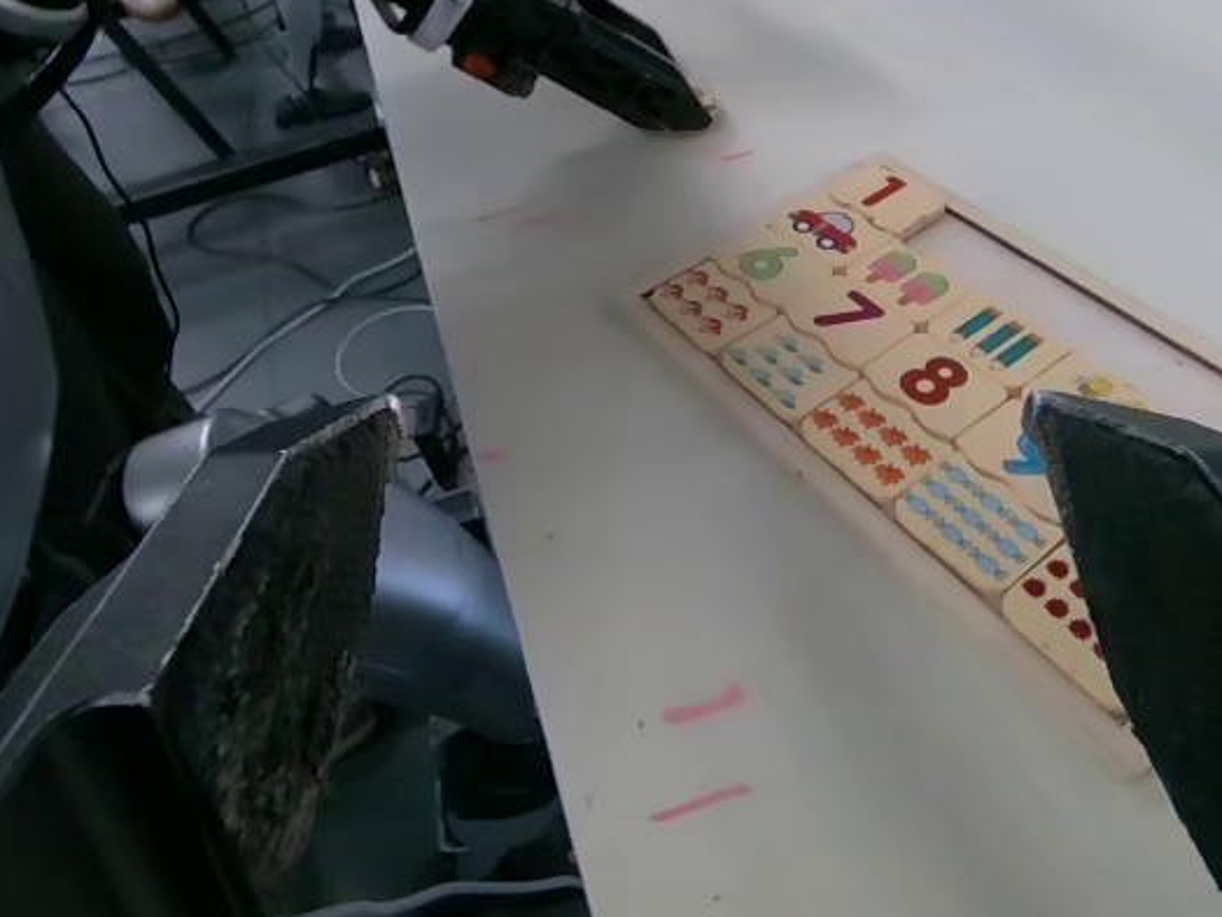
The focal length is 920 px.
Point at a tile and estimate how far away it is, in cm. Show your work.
Position in the image: (966, 516)
Edge pixels: (919, 477), (1028, 568)
Size in the image = √((1028 - 919)² + (568 - 477)²) = 142 px
Physical size ≈ 3.5 cm
Distance = focal length × physical size / size in the image = 920 × 3.5 / 142 = 22.7 cm
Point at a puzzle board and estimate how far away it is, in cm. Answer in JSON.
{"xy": [878, 325], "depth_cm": 28.8}
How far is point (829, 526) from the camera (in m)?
0.24
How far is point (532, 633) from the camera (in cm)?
23.2
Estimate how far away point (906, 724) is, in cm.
20.5
